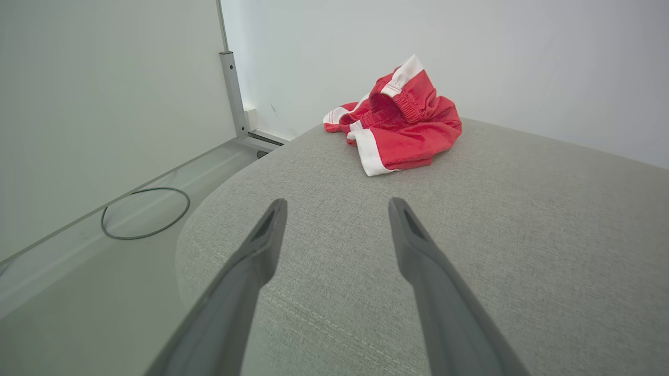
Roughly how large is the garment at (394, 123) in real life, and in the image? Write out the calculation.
Physical size ≈ 11.8 cm
Edges: (371, 90), (423, 166)
Size in the image = sqrt((423 - 371)^2 + (166 - 90)^2) = 92 px
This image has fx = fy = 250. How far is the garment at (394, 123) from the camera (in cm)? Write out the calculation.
Depth = focal length * physical size / size in the image = 250 * 11.8 / 92 = 32.1 cm
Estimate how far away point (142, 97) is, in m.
0.630
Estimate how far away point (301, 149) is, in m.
0.373
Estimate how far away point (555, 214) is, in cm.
24.9
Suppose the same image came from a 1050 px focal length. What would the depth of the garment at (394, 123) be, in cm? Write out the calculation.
Depth = focal length * physical size / size in the image = 1050 * 11.8 / 92 = 134.7 cm
